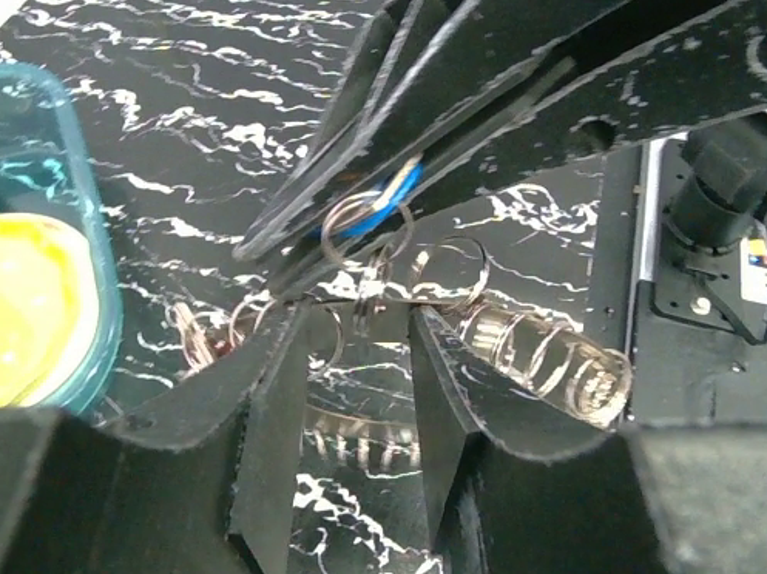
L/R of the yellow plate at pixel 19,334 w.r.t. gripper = left
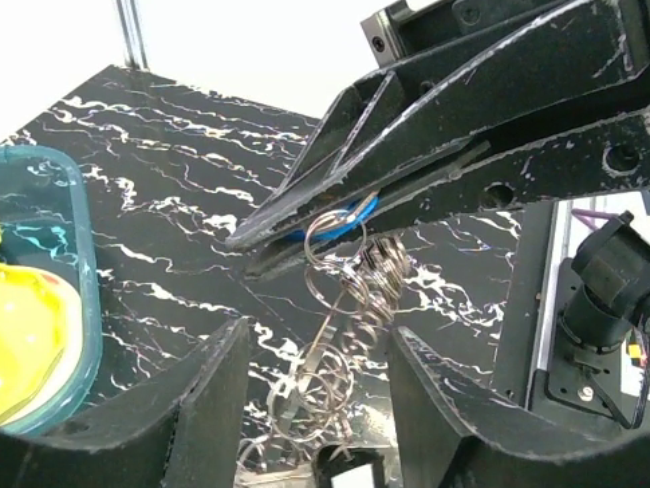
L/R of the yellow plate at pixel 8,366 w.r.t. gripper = left
